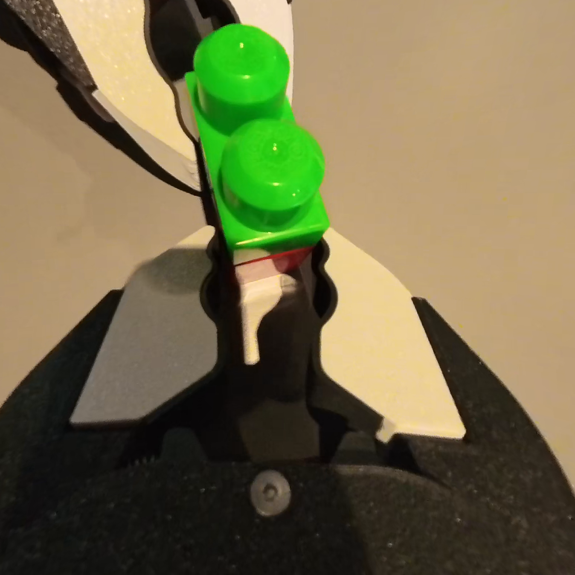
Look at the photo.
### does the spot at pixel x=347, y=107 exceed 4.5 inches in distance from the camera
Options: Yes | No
Yes

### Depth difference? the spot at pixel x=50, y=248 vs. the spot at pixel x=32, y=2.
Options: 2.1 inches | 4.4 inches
2.1 inches

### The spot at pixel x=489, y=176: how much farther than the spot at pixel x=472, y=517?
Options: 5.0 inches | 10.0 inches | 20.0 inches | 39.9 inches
5.0 inches

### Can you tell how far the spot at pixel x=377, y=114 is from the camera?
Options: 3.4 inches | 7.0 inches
7.0 inches

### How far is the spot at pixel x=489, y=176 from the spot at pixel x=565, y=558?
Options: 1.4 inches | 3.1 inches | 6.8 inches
6.8 inches

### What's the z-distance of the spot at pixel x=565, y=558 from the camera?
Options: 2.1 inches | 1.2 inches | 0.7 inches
2.1 inches

